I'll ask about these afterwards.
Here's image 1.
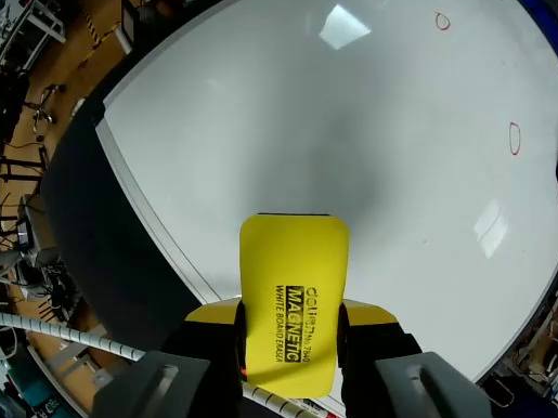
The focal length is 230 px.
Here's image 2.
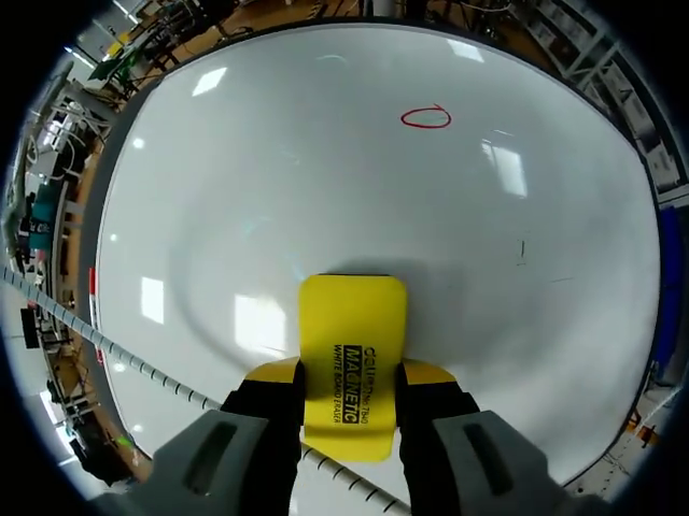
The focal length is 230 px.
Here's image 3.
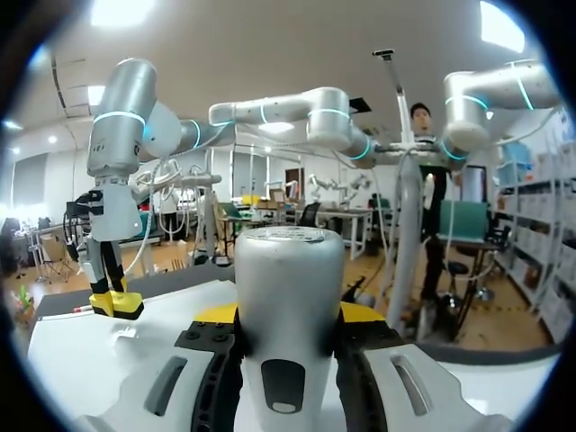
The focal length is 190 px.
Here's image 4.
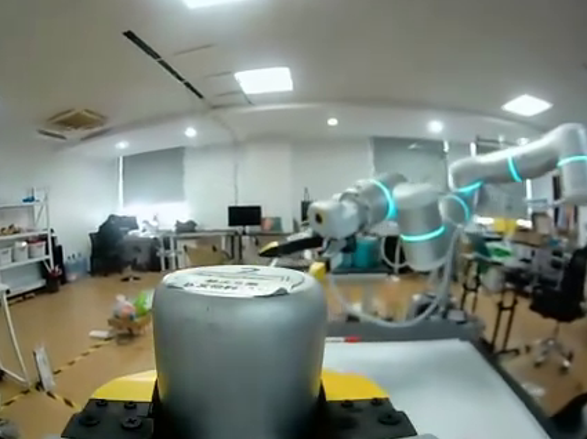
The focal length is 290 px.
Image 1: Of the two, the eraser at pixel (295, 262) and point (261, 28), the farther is point (261, 28).
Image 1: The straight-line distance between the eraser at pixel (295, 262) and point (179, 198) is 12.3 cm.
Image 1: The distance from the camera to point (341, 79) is 16.0 cm.
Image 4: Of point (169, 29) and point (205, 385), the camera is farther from point (169, 29).
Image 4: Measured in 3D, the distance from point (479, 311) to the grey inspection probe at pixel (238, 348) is 355.0 cm.
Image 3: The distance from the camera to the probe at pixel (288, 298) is 6.8 cm.
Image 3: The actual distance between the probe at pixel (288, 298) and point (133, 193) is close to 152.8 cm.
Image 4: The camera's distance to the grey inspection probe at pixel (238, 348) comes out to 6.3 cm.
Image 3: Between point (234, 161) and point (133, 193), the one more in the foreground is point (133, 193).
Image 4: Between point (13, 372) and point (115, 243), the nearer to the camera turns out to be point (13, 372).
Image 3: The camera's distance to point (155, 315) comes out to 27.1 cm.
